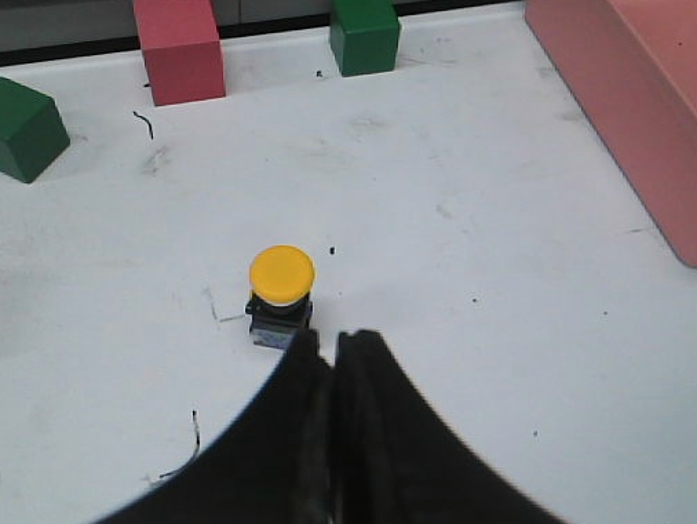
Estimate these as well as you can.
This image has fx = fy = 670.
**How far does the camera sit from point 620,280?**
Maybe 495 mm.

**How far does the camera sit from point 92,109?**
Maybe 546 mm.

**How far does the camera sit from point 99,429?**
Maybe 411 mm.

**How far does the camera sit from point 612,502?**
Maybe 411 mm.

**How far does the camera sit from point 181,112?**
Maybe 551 mm.

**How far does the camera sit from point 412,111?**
Maybe 570 mm.

